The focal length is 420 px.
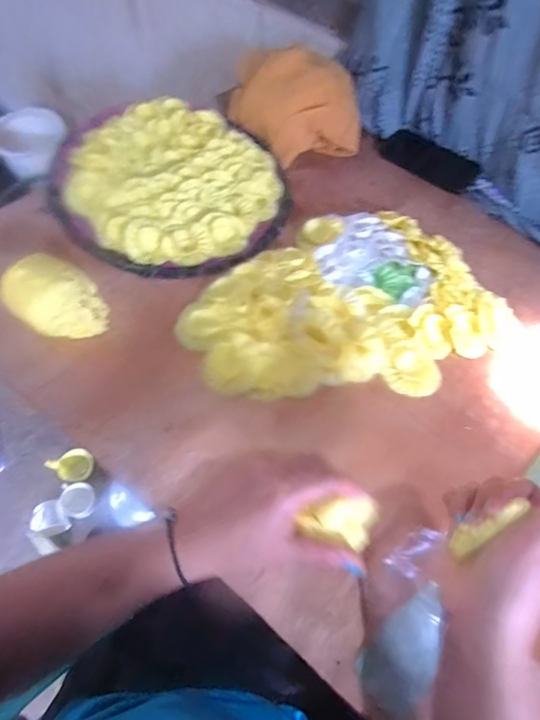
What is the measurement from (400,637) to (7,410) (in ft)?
3.90

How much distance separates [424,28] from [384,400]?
1.874 ft

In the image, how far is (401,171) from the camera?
706mm

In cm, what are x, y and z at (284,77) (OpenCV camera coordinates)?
(2.2, -43.4, 64.1)

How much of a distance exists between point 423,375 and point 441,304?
0.12 metres

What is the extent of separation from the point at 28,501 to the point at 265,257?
3.245 feet

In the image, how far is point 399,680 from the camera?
357mm

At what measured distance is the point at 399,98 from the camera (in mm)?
703

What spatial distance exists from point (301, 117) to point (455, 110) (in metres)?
0.25

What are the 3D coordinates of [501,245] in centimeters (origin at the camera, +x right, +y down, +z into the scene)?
(35.2, -17.4, 63.3)

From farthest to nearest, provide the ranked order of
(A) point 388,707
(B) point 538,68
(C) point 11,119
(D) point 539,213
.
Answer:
(C) point 11,119, (D) point 539,213, (B) point 538,68, (A) point 388,707

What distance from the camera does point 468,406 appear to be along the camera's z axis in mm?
508

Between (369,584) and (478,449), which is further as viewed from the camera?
(478,449)

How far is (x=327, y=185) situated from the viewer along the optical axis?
662 millimetres

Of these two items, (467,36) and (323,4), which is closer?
(467,36)

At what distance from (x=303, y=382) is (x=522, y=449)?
0.27 metres

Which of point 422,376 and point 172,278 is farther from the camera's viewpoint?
point 172,278

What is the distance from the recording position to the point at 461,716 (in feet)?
0.89

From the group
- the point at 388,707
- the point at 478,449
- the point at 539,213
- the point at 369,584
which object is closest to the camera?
the point at 388,707

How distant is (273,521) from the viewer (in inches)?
12.22

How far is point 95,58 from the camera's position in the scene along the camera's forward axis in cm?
126.6

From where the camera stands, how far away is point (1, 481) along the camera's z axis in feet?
3.67

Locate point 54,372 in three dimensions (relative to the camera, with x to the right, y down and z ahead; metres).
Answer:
(-0.258, 0.015, 0.500)
